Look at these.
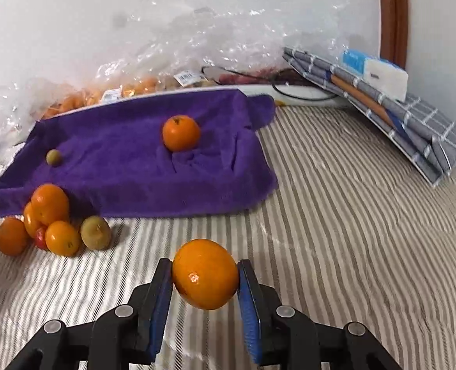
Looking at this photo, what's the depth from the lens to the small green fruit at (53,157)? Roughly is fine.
The small green fruit at (53,157) lies at roughly 27 cm from the camera.
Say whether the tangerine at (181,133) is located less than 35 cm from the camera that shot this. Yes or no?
yes
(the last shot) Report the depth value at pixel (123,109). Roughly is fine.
Looking through the camera, pixel (123,109) is about 35 cm away.
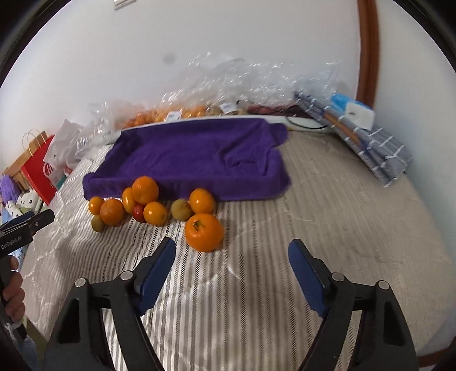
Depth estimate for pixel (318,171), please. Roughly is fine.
In this image, the depth of pixel (318,171) is roughly 28 cm.
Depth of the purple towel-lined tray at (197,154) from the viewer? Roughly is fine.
Measured from the camera, the purple towel-lined tray at (197,154) is 33 cm away.
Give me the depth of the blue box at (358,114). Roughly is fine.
Seen from the camera, the blue box at (358,114) lies at a depth of 32 cm.
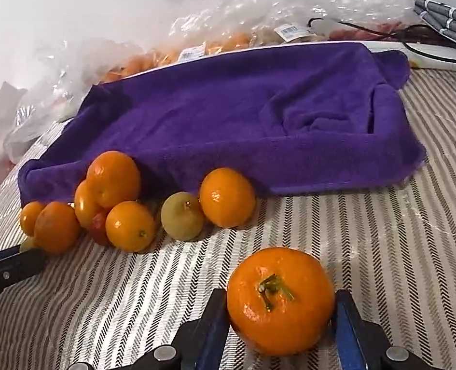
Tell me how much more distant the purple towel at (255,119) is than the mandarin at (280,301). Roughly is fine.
Seen from the camera, the purple towel at (255,119) lies further off than the mandarin at (280,301) by about 16 cm.
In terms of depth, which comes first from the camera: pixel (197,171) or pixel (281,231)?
Of pixel (281,231) and pixel (197,171), the one nearer the lens is pixel (281,231).
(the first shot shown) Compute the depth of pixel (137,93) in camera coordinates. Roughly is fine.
From where the picture was taken, pixel (137,93) is about 40 cm away.
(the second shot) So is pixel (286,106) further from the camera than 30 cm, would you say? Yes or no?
yes
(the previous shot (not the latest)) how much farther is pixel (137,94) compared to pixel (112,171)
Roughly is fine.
Behind pixel (112,171), at a greater camera distance, sits pixel (137,94), by 17 cm.
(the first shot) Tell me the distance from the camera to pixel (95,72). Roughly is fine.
Along the camera's viewing axis, pixel (95,72) is 45 cm out.
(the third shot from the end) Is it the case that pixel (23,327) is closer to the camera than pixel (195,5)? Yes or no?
yes
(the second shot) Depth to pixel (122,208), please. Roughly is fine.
The image puts pixel (122,208) at a depth of 23 cm.
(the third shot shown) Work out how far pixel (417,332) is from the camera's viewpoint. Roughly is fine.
The camera sees pixel (417,332) at a depth of 10 cm.
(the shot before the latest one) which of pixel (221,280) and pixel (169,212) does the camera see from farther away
Between pixel (221,280) and pixel (169,212), the greater distance from the camera belongs to pixel (169,212).
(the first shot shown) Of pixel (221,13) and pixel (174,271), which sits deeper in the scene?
For pixel (221,13) versus pixel (174,271), the deeper object is pixel (221,13).
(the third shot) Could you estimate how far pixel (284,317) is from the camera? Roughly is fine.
Along the camera's viewing axis, pixel (284,317) is 9 cm out.
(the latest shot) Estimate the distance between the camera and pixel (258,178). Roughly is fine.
Pixel (258,178) appears at a camera distance of 18 cm.
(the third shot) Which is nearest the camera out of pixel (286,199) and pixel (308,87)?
Pixel (286,199) and pixel (308,87) differ in depth, and the closer of them is pixel (286,199).
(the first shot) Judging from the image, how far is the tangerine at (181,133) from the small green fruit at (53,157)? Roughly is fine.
The straight-line distance between the tangerine at (181,133) and the small green fruit at (53,157) is 19 cm.
